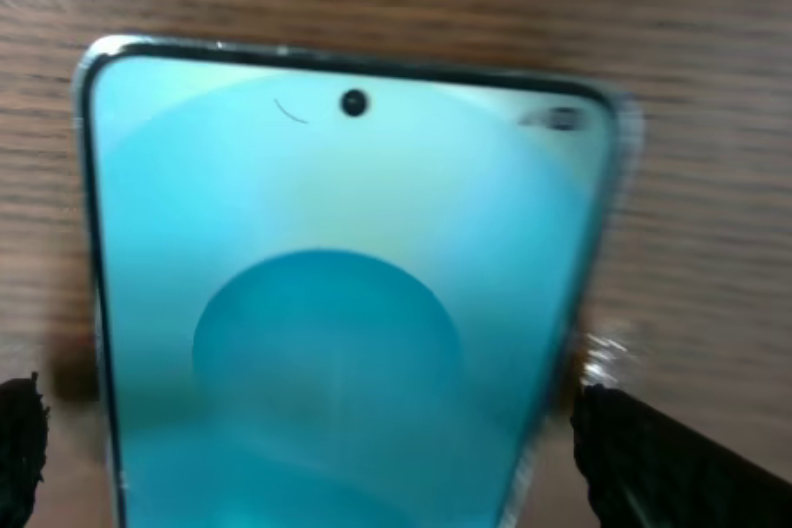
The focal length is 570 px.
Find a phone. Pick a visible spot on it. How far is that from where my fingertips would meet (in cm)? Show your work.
Where the fingertips would meet: pixel (315, 414), depth ≈ 9.5 cm
Phone: pixel (349, 203), depth ≈ 8.1 cm
Ahead = object depth - fingertip depth = 8.1 - 9.5 = -1.4 cm
Right of the fingertips ≈ 0.5 cm
Down from the fingertips ≈ -3.5 cm
Straight-line distance = sqrt(ahead^2 + right^2 + down^2) = sqrt((-1.4)^2 + 0.5^2 + (-3.5)^2) = 3.8 cm
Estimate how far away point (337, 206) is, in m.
0.081
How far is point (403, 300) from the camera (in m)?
0.087
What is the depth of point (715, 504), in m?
0.067
